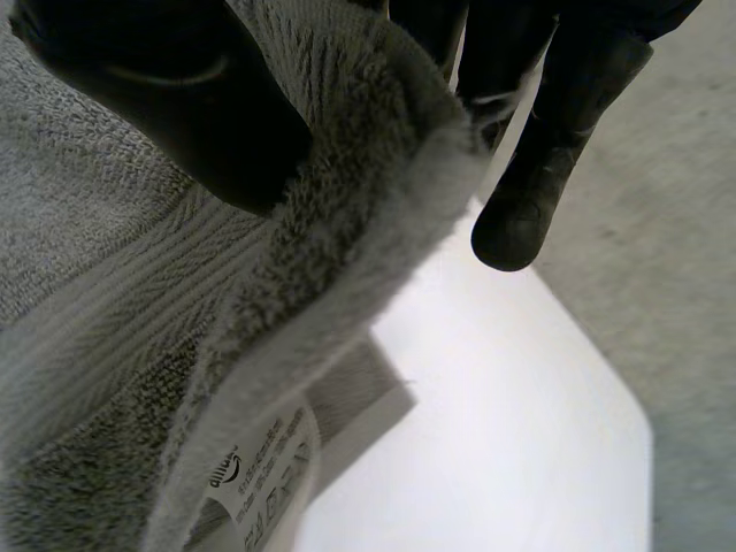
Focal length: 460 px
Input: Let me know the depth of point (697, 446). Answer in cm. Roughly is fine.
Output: I'd estimate 59 cm.
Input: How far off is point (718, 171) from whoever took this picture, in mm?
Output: It's 511 mm away.
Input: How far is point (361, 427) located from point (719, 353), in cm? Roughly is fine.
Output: Somewhere around 52 cm.
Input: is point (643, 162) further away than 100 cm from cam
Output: no
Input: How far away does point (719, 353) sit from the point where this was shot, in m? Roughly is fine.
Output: The camera is 0.55 m from point (719, 353).
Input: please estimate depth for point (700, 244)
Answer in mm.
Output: I'd estimate 537 mm.
